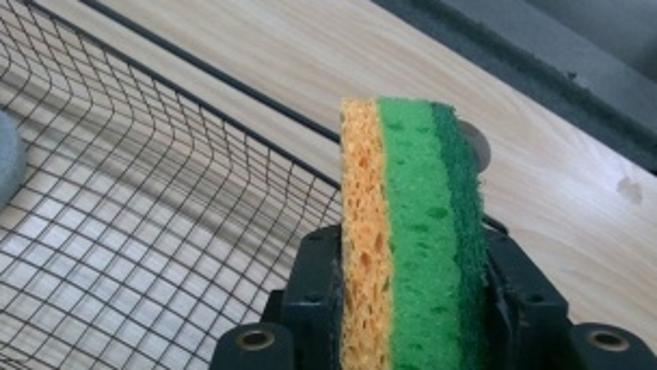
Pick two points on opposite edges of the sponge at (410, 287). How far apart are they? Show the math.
Actual size: about 2.4 cm
Endpoints: (346, 287), (480, 287)
Apparent size = 480 - 346 = 134 px
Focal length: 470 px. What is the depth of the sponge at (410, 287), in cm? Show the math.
Depth = focal length * actual size / apparent size = 470 * 2.4 / 134 = 8.4 cm
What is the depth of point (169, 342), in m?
0.250
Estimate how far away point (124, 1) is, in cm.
32.1
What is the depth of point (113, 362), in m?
0.239
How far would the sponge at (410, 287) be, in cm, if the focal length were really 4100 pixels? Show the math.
Depth = focal length * actual size / apparent size = 4100 * 2.4 / 134 = 73.4 cm
